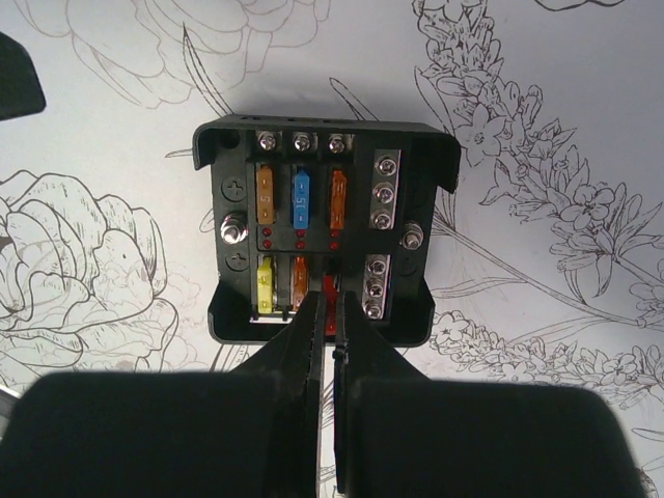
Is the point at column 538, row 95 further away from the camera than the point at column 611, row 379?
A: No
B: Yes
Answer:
A
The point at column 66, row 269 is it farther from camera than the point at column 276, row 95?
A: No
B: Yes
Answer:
B
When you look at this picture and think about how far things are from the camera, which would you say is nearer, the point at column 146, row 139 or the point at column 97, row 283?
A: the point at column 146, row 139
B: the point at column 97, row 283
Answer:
A
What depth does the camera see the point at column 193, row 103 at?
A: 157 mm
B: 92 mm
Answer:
A
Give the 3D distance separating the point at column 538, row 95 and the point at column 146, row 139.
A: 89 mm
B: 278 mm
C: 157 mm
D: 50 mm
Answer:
C
